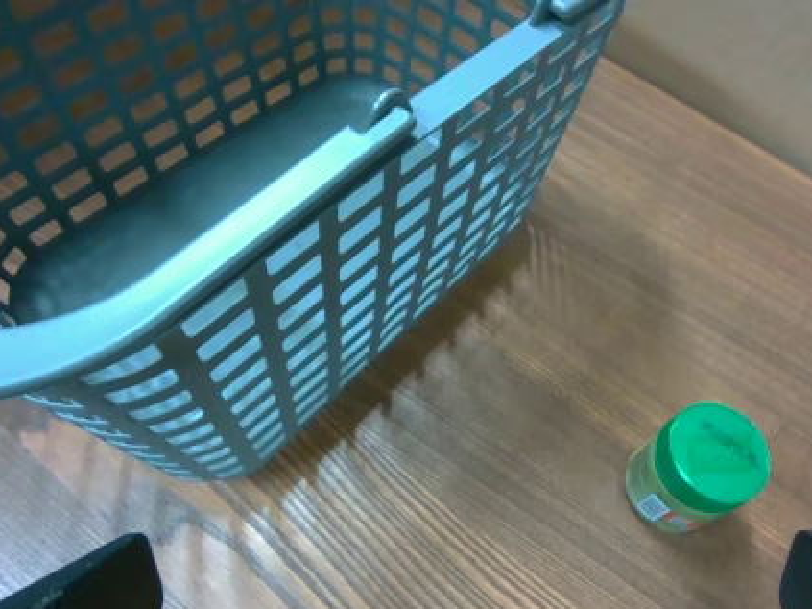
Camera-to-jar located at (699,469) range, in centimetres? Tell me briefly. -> Somewhere near 37.4 cm.
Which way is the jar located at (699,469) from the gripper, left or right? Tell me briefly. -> Going by the photo, right.
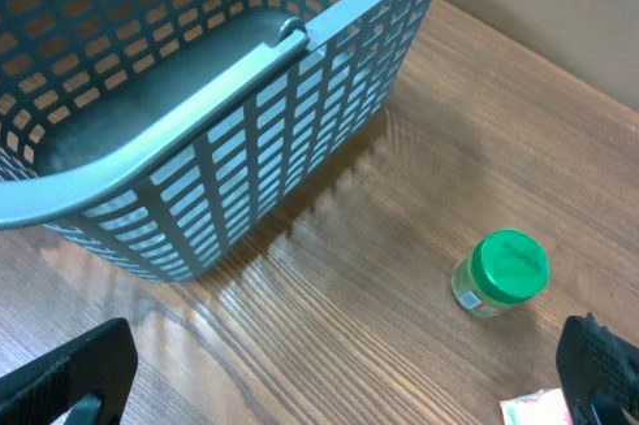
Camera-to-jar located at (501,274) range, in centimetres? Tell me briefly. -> Somewhere near 37.4 cm.
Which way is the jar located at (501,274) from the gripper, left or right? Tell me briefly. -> Going by the photo, right.
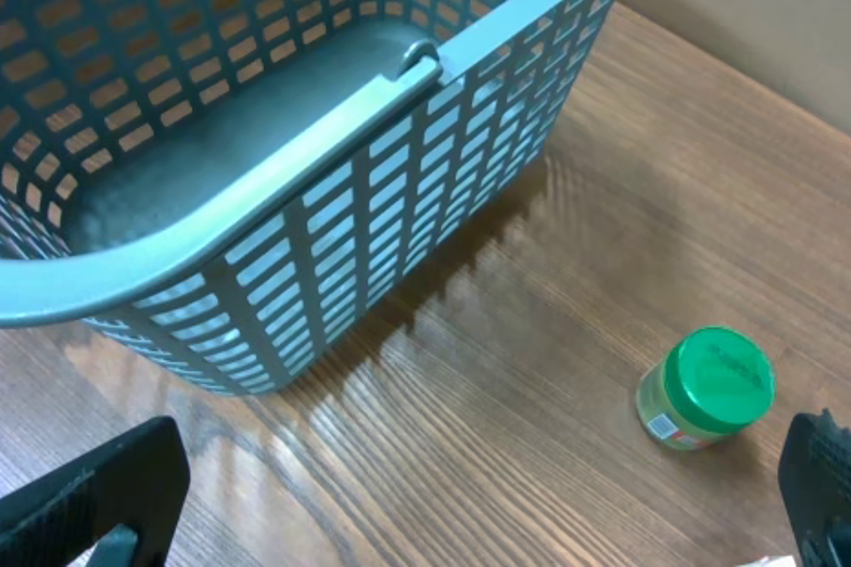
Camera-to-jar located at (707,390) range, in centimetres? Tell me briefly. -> Somewhere near 37.5 cm.
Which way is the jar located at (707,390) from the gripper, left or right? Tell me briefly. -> Going by the photo, right.
